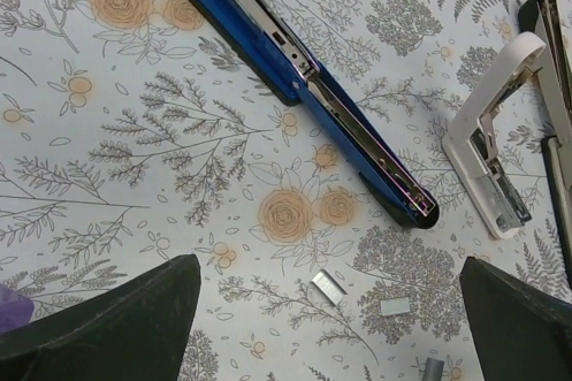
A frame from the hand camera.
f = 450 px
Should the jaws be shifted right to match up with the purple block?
No.

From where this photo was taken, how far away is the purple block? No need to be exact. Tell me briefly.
In this image, the depth of the purple block is roughly 229 mm.

